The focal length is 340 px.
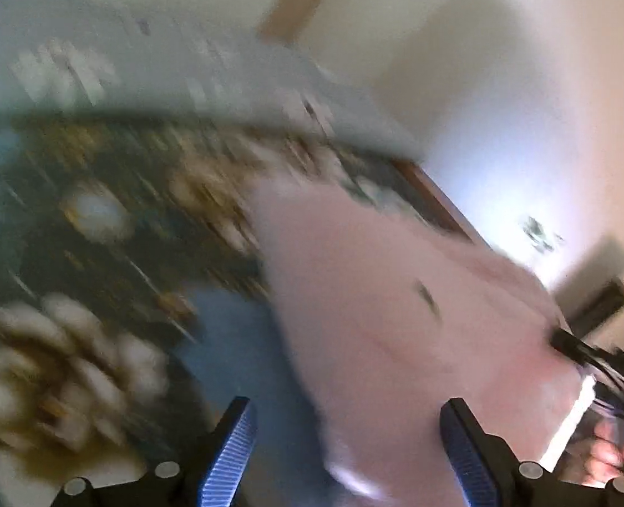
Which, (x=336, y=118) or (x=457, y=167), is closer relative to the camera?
(x=336, y=118)

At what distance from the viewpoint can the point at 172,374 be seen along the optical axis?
226 millimetres

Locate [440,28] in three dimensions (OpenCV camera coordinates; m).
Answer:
(0.802, -1.573, 1.816)

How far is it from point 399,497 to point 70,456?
19.7 cm

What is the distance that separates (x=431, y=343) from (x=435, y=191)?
0.760m

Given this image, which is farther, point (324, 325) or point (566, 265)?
point (566, 265)

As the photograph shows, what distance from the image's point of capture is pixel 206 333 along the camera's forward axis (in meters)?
0.182

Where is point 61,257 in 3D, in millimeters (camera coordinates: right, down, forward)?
(-222, -7, 241)

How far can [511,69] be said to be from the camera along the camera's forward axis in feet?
4.902

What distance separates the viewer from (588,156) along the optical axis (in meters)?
1.225

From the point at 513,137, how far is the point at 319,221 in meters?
1.812

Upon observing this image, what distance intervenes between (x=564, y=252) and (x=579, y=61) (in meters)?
1.089

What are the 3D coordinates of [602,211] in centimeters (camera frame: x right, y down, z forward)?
(136.7, -27.4, 118.7)

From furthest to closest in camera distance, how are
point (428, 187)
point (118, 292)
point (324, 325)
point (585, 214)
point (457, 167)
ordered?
1. point (457, 167)
2. point (585, 214)
3. point (428, 187)
4. point (118, 292)
5. point (324, 325)

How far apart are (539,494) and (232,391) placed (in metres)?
0.153

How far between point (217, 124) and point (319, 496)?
53.7cm

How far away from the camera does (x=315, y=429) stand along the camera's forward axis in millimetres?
160

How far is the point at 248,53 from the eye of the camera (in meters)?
0.771

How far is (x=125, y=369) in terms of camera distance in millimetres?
210

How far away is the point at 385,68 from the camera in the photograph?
7.062 feet

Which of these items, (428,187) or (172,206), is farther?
(428,187)

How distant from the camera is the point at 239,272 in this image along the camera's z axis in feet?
1.102

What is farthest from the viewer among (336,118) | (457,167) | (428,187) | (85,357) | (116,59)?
(457,167)
